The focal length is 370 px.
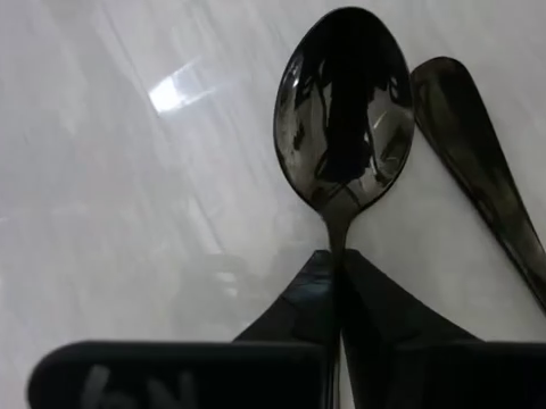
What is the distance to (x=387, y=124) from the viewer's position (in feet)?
0.309

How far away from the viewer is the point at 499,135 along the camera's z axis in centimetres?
9.7

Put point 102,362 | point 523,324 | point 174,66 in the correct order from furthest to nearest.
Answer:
point 174,66 → point 523,324 → point 102,362

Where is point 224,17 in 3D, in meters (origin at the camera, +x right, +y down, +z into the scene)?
(-0.014, -0.056, 0.112)

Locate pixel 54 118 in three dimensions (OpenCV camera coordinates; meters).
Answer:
(-0.068, -0.027, 0.120)

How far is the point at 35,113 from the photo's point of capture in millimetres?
121

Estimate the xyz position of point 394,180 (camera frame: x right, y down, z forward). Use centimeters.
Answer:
(3.2, -0.6, 9.6)

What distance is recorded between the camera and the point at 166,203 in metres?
0.112

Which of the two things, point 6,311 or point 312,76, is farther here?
point 6,311

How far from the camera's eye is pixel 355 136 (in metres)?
0.095

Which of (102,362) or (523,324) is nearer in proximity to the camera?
(102,362)

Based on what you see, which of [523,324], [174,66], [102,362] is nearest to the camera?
[102,362]

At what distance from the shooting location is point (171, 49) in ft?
0.376

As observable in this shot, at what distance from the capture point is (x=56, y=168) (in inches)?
4.68

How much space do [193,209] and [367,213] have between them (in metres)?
0.050

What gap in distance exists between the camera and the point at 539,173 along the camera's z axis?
9.4cm

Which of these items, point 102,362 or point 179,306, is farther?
point 179,306

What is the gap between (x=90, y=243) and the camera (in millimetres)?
116

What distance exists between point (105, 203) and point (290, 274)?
0.060 metres

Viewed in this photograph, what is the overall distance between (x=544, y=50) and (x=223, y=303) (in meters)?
0.115

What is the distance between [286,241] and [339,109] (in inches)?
1.54

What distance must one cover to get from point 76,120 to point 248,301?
0.077 meters

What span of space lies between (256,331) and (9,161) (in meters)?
0.106
